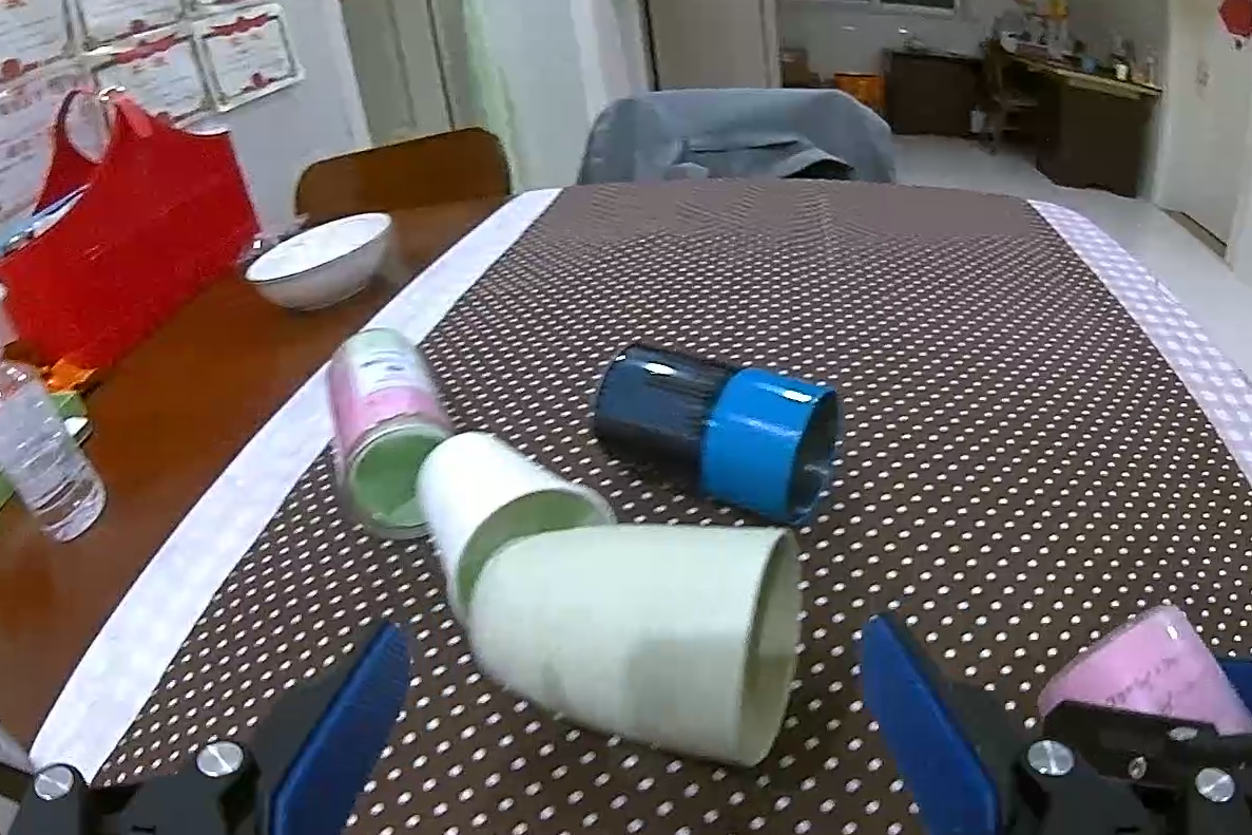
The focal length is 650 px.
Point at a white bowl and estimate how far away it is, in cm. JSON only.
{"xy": [311, 270], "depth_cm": 56.6}
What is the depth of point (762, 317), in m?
0.474
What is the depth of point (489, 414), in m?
0.413
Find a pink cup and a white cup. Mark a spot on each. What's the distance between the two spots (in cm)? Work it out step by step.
Pink cup: at (1155, 666), depth ≈ 12.5 cm
White cup: at (663, 638), depth ≈ 18.1 cm
Offset in the image plane ≈ 13.2 cm
Depth offset = 18.1 - 12.5 = 5.6 cm
Straight-line distance = √(offset in the image plane² + depth offset²) = √(13.2² + 5.6²) = 14.3 cm
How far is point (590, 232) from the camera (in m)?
0.659
